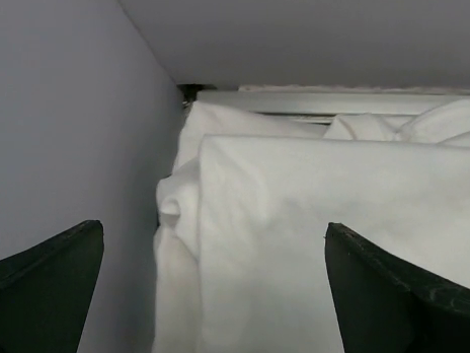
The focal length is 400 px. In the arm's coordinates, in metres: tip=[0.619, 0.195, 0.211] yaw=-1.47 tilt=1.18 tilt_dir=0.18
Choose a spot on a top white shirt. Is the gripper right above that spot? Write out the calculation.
Top white shirt: pixel (305, 197)
Spot straight below the gripper: (250, 262)
Gap right in the image ~ 0.036 m
Gap up in the image ~ 0.041 m
Image right, in the arm's axes = (cos(yaw), sin(yaw)) = (cos(-1.47), sin(-1.47)) = (0.101, -0.995)
Image up, in the arm's axes = (-sin(yaw), cos(yaw)) = (0.995, 0.101)
Move = gap right * image right + gap up * image up = 0.036 * (0.101, -0.995) + 0.041 * (0.995, 0.101) = (0.044, -0.032) m
Goal = tip + move = (0.619, 0.195) + (0.044, -0.032) = (0.663, 0.163) m
Length of the move = sqrt(0.044**2 + (-0.032)**2) = 0.054 m
Lined up (within 0.02 m)? 0.054 >= 0.02, so no
